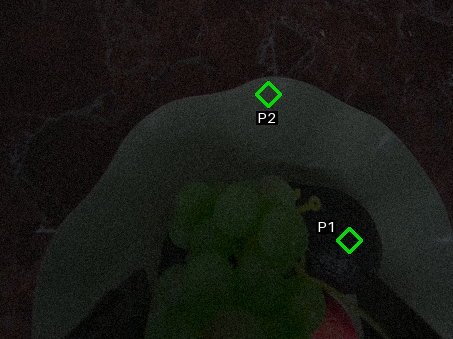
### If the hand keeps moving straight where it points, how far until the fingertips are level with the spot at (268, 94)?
3.3 inches

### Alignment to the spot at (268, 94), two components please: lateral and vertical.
Right 0.4 inches, up 1.8 inches

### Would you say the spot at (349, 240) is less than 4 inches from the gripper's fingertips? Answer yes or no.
Yes

